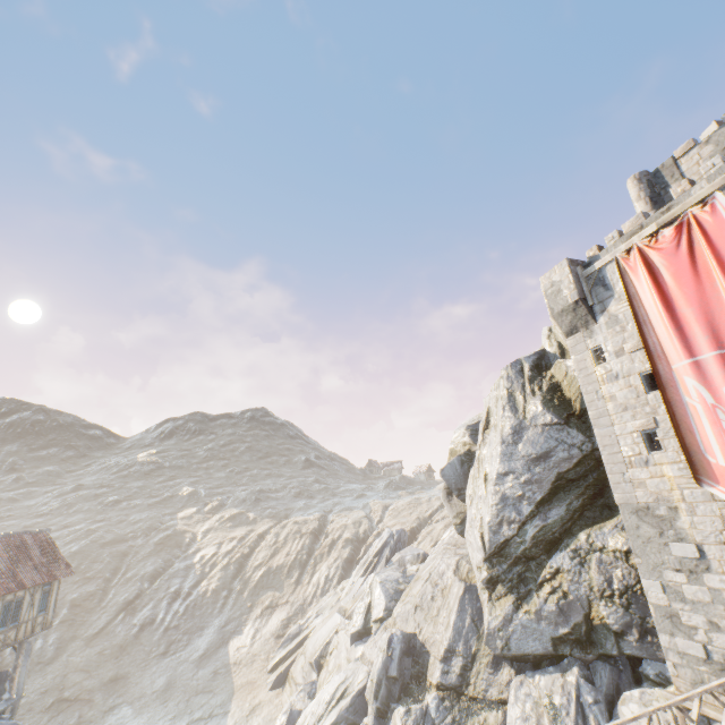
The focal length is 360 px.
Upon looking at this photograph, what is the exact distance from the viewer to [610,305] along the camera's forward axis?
13.5m

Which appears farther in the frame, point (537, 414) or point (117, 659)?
point (117, 659)

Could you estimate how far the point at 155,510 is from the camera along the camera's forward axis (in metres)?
69.8

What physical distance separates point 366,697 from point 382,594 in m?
7.30

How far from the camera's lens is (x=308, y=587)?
44.3 meters

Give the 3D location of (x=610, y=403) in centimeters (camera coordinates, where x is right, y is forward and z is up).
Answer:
(908, 1330, -152)

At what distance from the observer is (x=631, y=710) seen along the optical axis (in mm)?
12750

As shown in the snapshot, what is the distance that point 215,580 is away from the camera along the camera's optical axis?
154ft

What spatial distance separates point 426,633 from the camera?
22516mm

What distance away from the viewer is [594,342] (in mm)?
14000

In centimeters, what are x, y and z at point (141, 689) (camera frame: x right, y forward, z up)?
(-2007, 3284, -2961)

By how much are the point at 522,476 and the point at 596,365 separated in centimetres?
646

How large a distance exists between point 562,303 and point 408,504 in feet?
181

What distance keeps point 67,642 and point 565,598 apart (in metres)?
49.2

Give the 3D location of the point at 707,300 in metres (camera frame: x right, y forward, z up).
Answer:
(10.05, 10.56, 1.80)

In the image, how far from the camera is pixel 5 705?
2069cm

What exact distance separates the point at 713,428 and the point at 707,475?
138 cm

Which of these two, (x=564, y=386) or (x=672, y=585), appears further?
(x=564, y=386)

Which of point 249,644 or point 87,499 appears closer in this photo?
point 249,644

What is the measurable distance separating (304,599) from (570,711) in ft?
117

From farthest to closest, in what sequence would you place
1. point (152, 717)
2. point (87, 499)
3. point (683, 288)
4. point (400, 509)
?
1. point (87, 499)
2. point (400, 509)
3. point (152, 717)
4. point (683, 288)

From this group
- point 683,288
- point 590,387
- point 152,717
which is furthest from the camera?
point 152,717

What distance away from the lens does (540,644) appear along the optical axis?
50.9 ft
